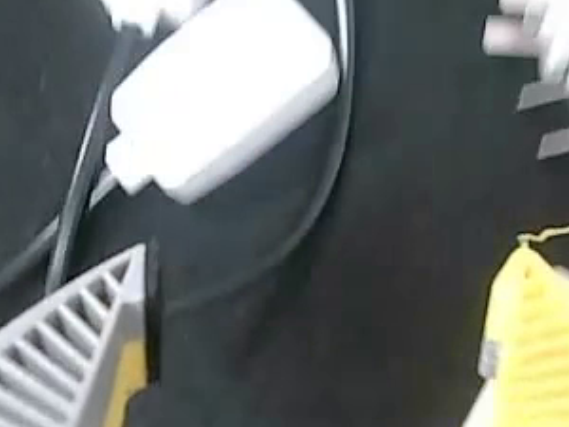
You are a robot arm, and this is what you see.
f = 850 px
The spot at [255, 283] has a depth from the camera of 0.211 meters.
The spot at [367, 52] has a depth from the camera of 0.229 meters.
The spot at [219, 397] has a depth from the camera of 0.202 meters.
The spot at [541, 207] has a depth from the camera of 0.208 meters.
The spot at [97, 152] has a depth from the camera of 0.227 meters.
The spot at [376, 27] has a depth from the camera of 0.231 meters.
